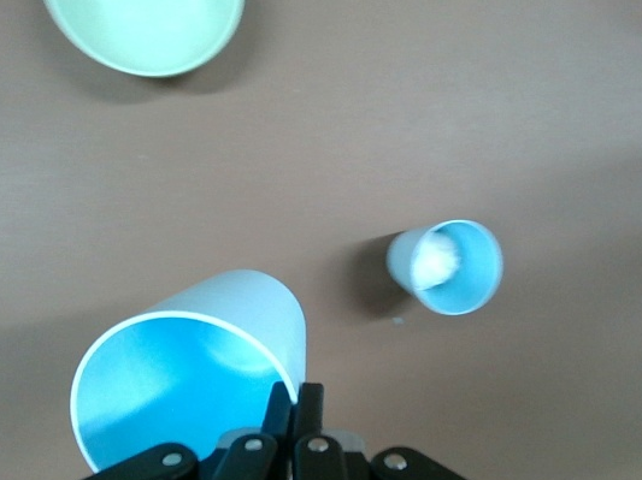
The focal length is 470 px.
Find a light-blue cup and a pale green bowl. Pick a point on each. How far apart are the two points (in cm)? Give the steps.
Light-blue cup: at (471, 286), depth ~ 40.3 cm
Pale green bowl: at (147, 16), depth ~ 36.6 cm
Gap in the image plane ~ 34.3 cm
Depth gap = 40.3 - 36.6 = 3.7 cm
Distance = sqrt(gap in the image plane**2 + depth gap**2) = sqrt(34.3**2 + 3.7**2) = 34.5 cm
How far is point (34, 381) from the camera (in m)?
0.38
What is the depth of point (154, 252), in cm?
39.6
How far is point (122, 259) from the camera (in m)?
0.39
